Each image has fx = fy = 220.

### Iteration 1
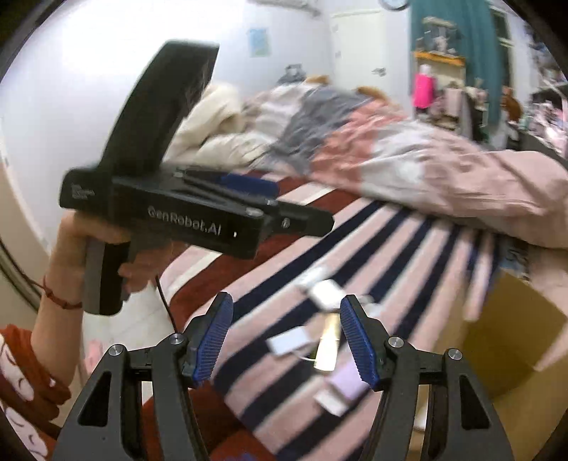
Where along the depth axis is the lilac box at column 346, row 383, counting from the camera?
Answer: ~19.9 cm.
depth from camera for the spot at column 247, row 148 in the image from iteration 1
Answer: ~68.4 cm.
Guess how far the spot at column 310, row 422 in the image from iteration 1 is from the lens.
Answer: ~18.8 cm.

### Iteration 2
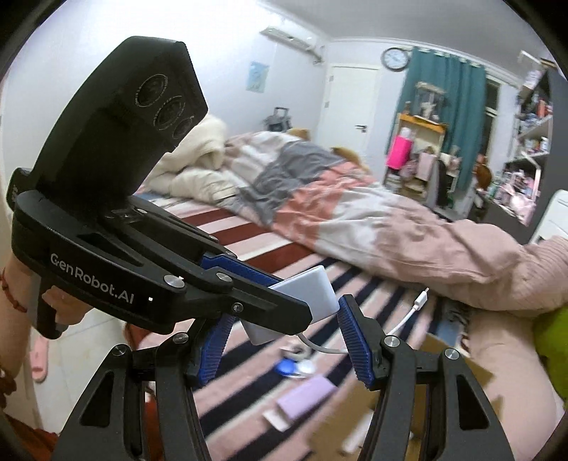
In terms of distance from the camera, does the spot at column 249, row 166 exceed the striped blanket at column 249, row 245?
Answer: Yes.
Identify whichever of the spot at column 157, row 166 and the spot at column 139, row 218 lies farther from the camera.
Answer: The spot at column 157, row 166.
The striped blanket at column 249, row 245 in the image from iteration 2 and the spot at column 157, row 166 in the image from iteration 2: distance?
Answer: ~50.6 cm.
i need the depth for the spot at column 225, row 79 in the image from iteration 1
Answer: ~181.4 cm.
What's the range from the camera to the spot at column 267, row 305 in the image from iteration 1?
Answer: ~32.2 cm.
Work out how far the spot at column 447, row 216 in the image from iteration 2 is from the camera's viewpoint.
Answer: ~148.0 cm.
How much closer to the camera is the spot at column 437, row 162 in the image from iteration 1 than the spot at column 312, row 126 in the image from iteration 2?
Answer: 270.6 cm.
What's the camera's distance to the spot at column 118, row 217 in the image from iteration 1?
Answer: ~8.5 cm.
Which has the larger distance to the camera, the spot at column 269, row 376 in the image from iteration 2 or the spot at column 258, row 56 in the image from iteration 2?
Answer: The spot at column 258, row 56 in the image from iteration 2.
